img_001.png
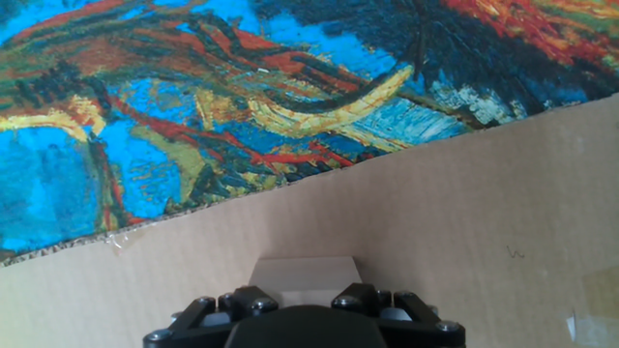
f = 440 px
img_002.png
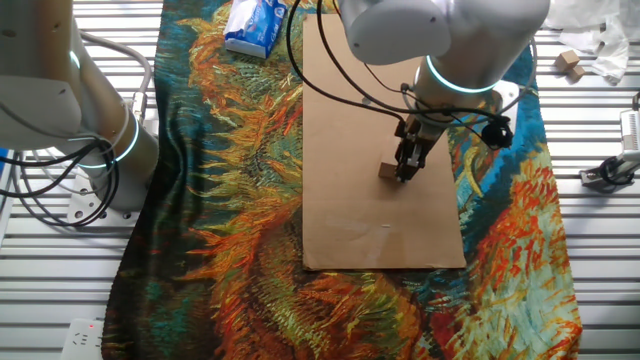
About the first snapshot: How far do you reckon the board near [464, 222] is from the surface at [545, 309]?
approximately 3.0 in
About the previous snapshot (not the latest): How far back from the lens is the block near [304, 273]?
approximately 8.6 in
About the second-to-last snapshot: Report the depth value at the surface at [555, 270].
approximately 10.9 in
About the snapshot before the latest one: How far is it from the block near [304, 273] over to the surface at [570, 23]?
approximately 8.9 in
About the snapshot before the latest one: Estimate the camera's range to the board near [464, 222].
approximately 10.7 in
